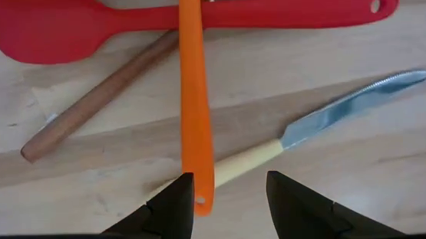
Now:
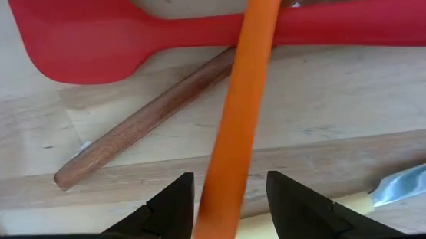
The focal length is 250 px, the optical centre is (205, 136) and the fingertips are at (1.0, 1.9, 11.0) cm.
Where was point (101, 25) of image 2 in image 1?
[62, 13]
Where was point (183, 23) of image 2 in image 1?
[130, 12]
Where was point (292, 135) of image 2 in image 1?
[220, 99]
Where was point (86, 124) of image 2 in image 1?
[50, 100]
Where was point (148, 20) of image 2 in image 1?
[104, 9]
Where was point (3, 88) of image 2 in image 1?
out of view
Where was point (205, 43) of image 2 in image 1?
[150, 27]
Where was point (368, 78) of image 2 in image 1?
[267, 53]
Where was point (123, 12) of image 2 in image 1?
[83, 3]
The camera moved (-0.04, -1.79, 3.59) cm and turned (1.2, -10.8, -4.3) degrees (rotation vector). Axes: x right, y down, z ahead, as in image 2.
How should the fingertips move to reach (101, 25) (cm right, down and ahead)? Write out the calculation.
Same point in image 1: (62, 13)
Lens distortion: small
With the camera's turn undone = (62, 13) rotated by (-1.2, 10.8, 4.3) degrees = (128, 21)
Disparity in x = 128 − 101 = 27 px
Pixels from centre = 128 − 205 = -77 px
Depth = (focal length × move right − pixels from centre × move ahead) / disparity = (250 × (-0.04) − (-77) × 3.59) / 27 = (-10 − (-276.43)) / 27 = 266.43 / 27 = 9.9 cm
Right of the camera = (x − centre x) × depth / focal length = (101 − 205) × 9.9 / 250 = -4.1 cm
Down from the camera = (y − centre y) × depth / focal length = (25 − 136) × 9.9 / 250 = -4.4 cm
From the fingertips = (right, down, depth) − fingertips = (-4.1, -4.4, 9.9) − (1.0, 1.9, 11.0) = (-5.1, -6.3, -1.1) cm
Between the fingers? no
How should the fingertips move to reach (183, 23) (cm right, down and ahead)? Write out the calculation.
Same point in image 1: (130, 12)
Lens distortion: small
With the camera's turn undone = (130, 12) rotated by (-1.2, 10.8, 4.3) degrees = (188, 19)
Disparity in x = 188 − 183 = 5 px, too small to triangulate
Depth by eye ≈ 9.5 cm
Right of the camera = (x − centre x) × depth / focal length = (183 − 205) × 9.5 / 250 = -0.8 cm
Down from the camera = (y − centre y) × depth / focal length = (23 − 136) × 9.5 / 250 = -4.3 cm
From the fingertips = (right, down, depth) − fingertips = (-0.8, -4.3, 9.5) − (1.0, 1.9, 11.0) = (-1.8, -6.2, -1.5) cm
Between the fingers? no
